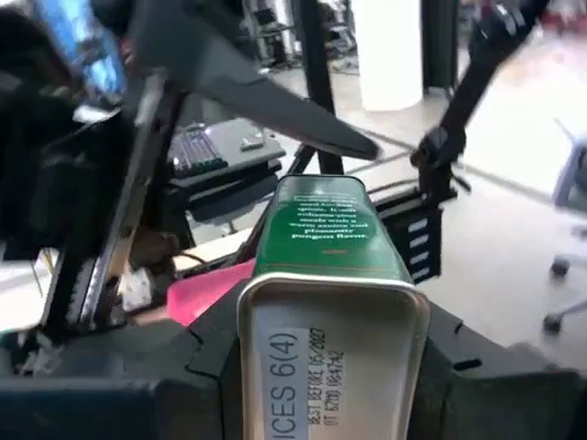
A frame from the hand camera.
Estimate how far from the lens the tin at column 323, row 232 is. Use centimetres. 8.1
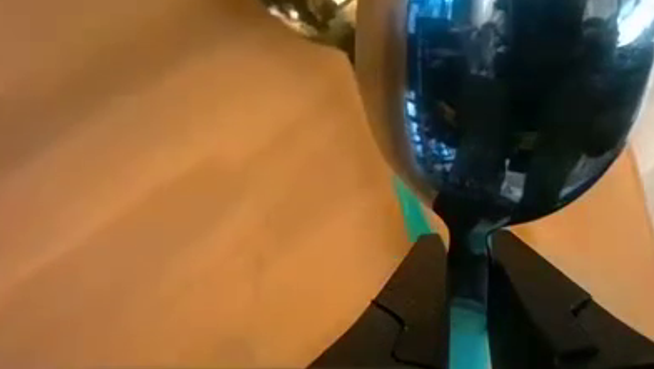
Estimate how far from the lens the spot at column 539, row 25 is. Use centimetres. 6.9
